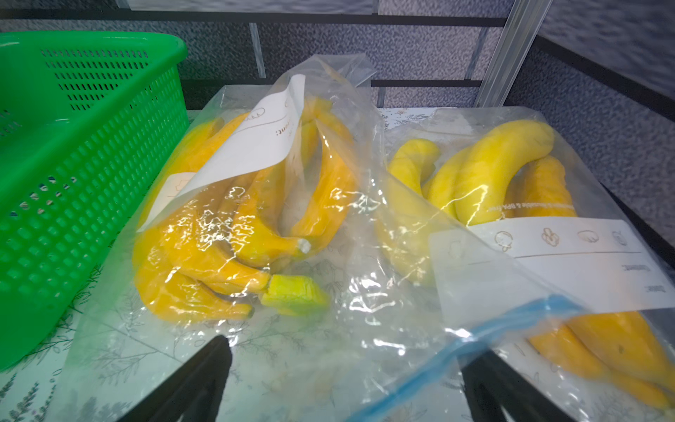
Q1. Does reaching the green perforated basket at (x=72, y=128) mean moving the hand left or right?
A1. left

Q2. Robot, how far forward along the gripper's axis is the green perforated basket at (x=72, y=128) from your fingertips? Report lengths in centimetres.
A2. roughly 9.8 centimetres

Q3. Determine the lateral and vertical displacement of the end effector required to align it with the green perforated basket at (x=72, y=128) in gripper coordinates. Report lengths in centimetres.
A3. 17.7 centimetres left, 6.5 centimetres up

